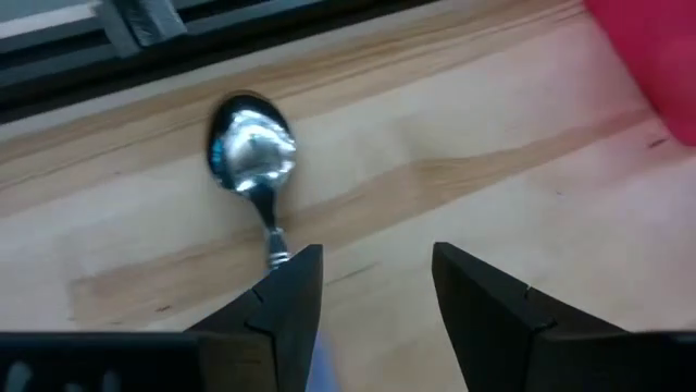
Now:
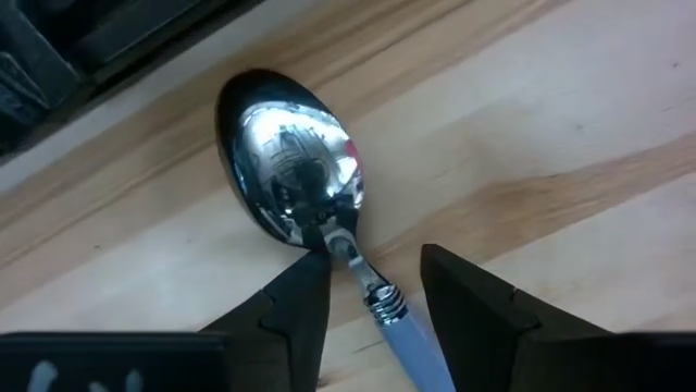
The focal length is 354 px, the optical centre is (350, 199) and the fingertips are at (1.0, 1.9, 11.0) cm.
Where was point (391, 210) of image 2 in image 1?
[332, 173]
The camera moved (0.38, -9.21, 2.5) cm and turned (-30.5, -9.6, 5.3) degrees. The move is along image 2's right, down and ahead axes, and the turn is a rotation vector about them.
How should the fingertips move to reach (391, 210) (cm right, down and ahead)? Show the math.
Same point in image 1: (332, 173)
Lens distortion: small
With the camera's turn undone = (332, 173) rotated by (30.5, 9.6, -5.3) degrees = (382, -48)
Shift in y = -48 - 210 = -258 px
Pixels from centre = -48 - 199 = -247 px
Depth = (focal length * move down - pixels from centre * move ahead) / shift = (354 * (-9.21) - (-247) * 2.5) / (-258) = (-3260.34 - (-617.5)) / (-258) = -2642.84 / (-258) = 10.2 cm
Right of the camera = (x - centre x) * depth / focal length = (391 - 350) * 10.2 / 354 = 1.2 cm
Down from the camera = (y - centre y) * depth / focal length = (210 - 199) * 10.2 / 354 = 0.3 cm
Offset = (right, down, depth) - fingertips = (1.2, 0.3, 10.2) - (1.0, 1.9, 11.0) = (0.2, -1.6, -0.8) cm
If I closed now, would that point be between the fingertips? maybe
